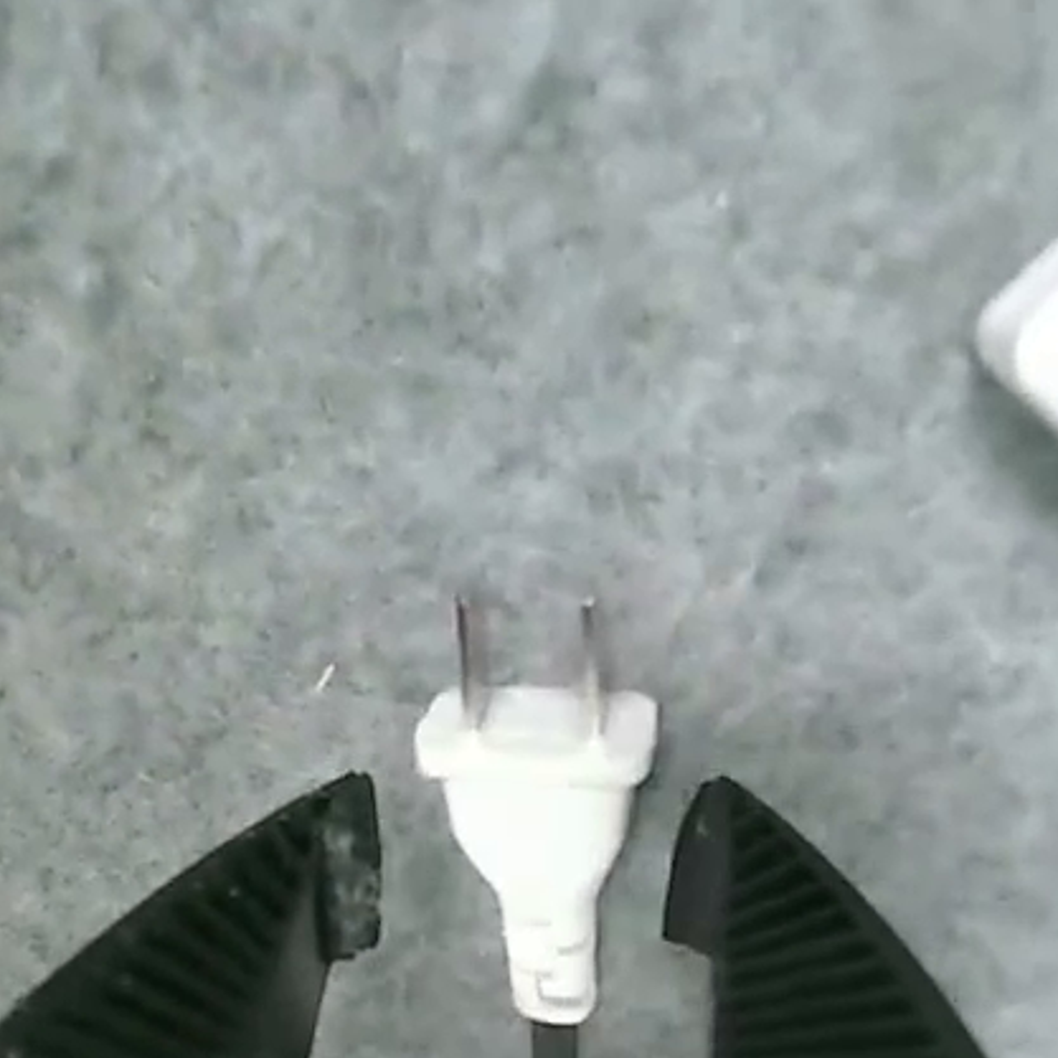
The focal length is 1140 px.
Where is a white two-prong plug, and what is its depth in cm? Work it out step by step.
Position in the image: (541, 767)
Edges: (443, 785), (626, 827)
Span in pixels = sqrt((626 - 443)**2 + (827 - 785)**2) = 188 px
Physical span ~ 2.0 cm
Distance = focal length * physical span / span in pixels = 1140 * 2.0 / 188 = 12.1 cm
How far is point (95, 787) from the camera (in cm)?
14.1
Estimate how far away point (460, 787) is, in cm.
12.1
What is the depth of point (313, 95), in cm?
11.0
